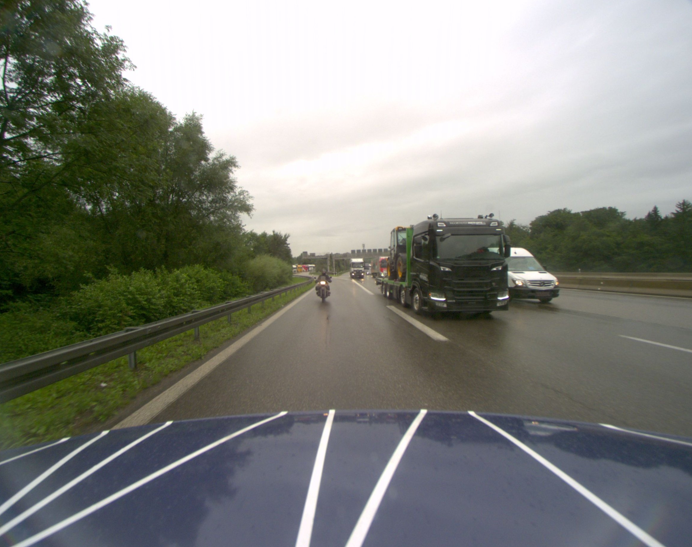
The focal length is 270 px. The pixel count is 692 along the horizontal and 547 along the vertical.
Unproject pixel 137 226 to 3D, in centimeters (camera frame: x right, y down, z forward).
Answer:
(-1378, -309, 1725)

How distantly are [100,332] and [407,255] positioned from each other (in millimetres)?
12017

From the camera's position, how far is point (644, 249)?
7921 centimetres

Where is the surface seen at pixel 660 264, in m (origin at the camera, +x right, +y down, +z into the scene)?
(83.21, -2.36, 76.23)

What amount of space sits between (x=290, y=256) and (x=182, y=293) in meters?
42.2

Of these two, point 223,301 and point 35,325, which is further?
point 223,301

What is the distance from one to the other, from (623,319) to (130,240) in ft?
81.1

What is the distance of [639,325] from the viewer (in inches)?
310

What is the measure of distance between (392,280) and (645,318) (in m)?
9.12

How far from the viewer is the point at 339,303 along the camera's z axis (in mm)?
13964

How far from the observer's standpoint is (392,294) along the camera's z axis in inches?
529

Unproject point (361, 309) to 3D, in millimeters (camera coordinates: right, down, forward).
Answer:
(641, 1557, 11782)

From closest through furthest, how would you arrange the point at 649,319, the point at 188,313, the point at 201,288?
the point at 649,319
the point at 188,313
the point at 201,288

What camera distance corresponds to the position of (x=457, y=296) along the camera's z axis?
8483mm

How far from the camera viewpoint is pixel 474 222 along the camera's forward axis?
8892 millimetres

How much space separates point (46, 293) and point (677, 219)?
127631 mm

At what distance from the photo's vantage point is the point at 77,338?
814 cm

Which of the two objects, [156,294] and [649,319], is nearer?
[649,319]

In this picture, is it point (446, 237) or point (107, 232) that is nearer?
point (446, 237)

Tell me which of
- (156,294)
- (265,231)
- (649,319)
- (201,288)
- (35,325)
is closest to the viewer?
(35,325)

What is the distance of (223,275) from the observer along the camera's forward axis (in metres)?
19.4

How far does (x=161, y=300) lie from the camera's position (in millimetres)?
12544

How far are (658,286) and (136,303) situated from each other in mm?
26883
